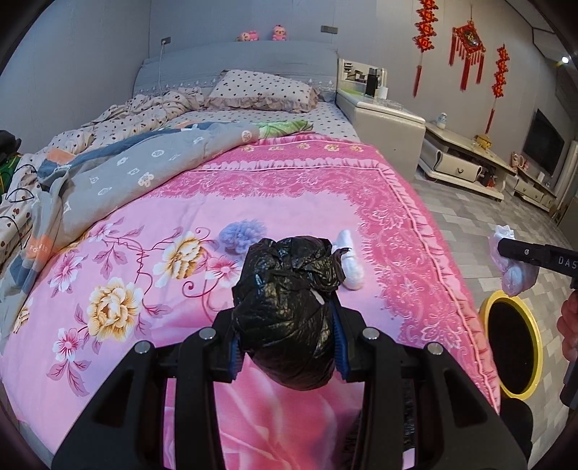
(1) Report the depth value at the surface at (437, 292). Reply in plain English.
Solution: Its depth is about 27.2 cm.
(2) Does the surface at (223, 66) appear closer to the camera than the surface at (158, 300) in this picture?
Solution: no
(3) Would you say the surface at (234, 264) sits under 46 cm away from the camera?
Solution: yes
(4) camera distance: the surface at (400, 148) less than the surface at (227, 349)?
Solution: no
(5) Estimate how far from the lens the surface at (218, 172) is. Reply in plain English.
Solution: 53.1 cm, roughly.
